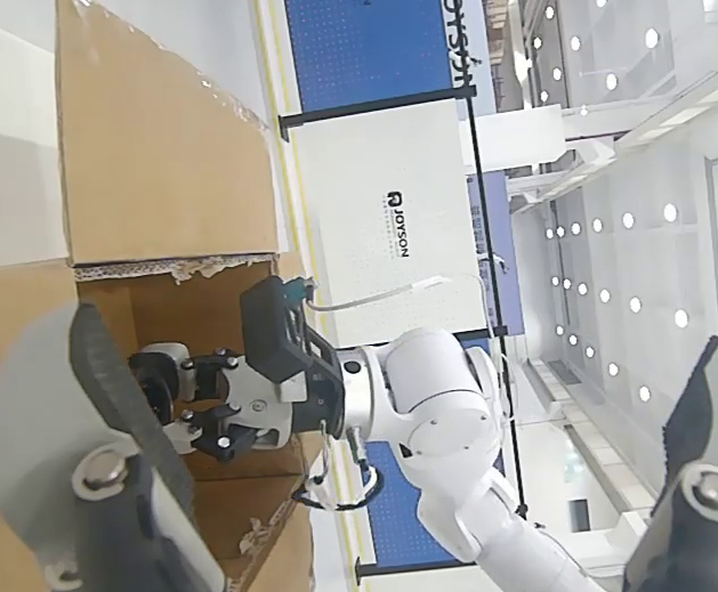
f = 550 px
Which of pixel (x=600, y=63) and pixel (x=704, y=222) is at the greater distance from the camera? Pixel (x=600, y=63).
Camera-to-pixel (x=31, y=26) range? 1.43 m.
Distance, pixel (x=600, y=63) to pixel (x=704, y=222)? 2.36 m.
